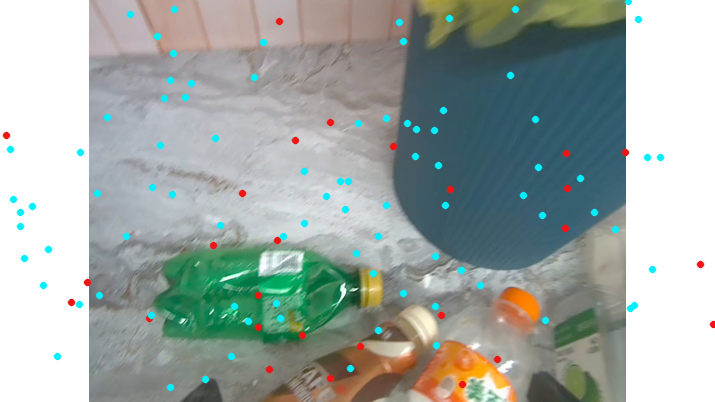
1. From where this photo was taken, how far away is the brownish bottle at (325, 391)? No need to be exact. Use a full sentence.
The range from the camera to the brownish bottle at (325, 391) is 18 cm.
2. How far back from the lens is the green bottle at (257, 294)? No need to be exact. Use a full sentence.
From the look of it, the green bottle at (257, 294) is 23 cm from the camera.
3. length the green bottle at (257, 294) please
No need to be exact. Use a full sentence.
Physically, the green bottle at (257, 294) is about 15 cm in length.
